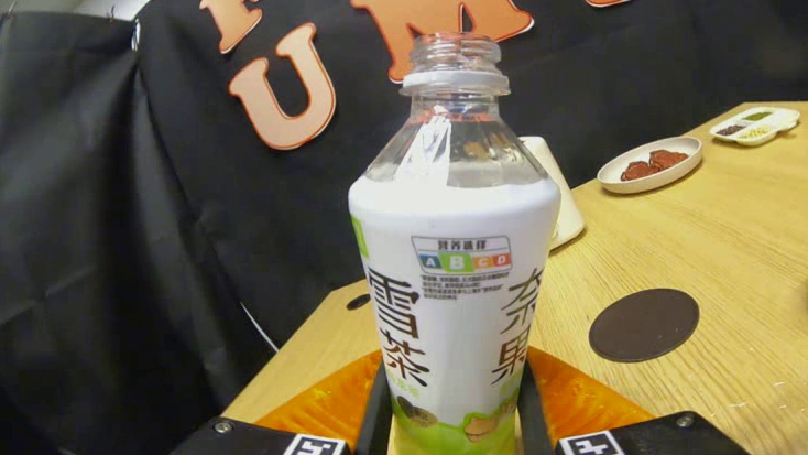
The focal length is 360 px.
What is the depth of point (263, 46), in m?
0.733
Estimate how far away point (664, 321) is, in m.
0.235
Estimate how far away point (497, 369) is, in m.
0.096
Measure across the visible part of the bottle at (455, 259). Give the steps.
Physical size ≈ 4.8 cm
Opposite edges: (366, 277), (549, 241)
Size in the image = sqrt((549 - 366)^2 + (277 - 241)^2) = 187 px
